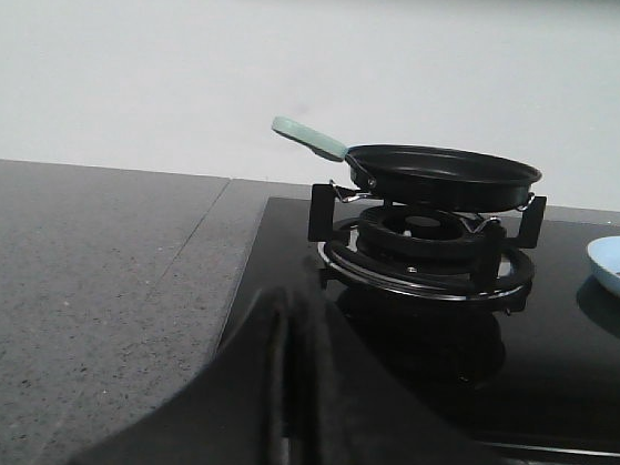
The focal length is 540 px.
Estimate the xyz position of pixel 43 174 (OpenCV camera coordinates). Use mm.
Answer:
(-337, -73, 683)

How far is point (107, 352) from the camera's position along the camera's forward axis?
0.311 metres

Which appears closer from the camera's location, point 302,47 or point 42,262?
point 42,262

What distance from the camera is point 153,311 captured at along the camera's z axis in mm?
363

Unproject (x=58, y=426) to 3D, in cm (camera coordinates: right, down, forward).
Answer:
(-11.4, 8.8, 25.1)

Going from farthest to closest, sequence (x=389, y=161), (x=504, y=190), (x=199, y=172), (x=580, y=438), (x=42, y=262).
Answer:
(x=199, y=172) → (x=389, y=161) → (x=42, y=262) → (x=504, y=190) → (x=580, y=438)

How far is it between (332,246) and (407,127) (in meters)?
0.325

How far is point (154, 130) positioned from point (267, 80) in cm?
16.6

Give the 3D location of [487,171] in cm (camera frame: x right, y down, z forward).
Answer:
(16.3, -5.6, 50.2)

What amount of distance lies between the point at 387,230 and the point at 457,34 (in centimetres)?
36.0

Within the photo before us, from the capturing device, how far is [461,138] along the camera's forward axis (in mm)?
723

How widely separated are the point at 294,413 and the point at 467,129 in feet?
2.219

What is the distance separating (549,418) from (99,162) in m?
0.636

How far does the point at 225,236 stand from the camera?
20.22 inches

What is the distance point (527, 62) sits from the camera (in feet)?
2.262

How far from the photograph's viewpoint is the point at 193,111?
710 millimetres

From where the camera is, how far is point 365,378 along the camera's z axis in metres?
0.083

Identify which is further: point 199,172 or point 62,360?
point 199,172

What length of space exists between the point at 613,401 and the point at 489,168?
24.8 cm

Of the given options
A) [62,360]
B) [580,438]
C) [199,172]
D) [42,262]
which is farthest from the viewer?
[199,172]

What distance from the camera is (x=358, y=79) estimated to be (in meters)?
0.696

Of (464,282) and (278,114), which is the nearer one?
(464,282)

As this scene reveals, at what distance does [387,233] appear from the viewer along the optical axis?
43.7 cm
